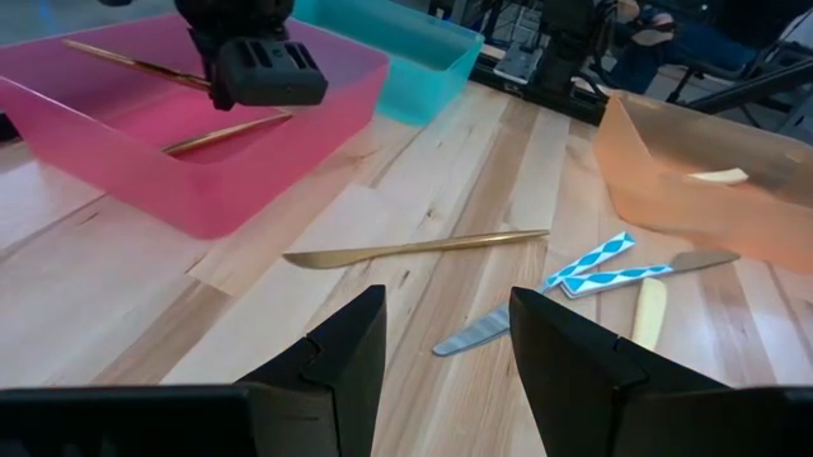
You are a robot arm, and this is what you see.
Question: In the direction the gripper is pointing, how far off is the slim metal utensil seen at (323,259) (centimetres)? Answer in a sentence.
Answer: The slim metal utensil seen at (323,259) is 16 centimeters ahead.

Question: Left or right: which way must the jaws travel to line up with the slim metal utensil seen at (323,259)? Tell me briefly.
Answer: Left, I think.

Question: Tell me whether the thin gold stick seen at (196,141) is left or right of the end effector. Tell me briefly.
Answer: Should be left.

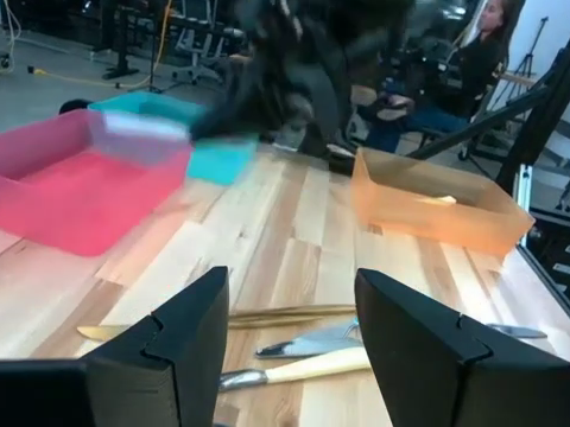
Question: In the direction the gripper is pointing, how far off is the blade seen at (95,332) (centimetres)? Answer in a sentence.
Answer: The blade seen at (95,332) is 16 centimeters ahead.

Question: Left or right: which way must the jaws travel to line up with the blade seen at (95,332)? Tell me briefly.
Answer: Left, I think.

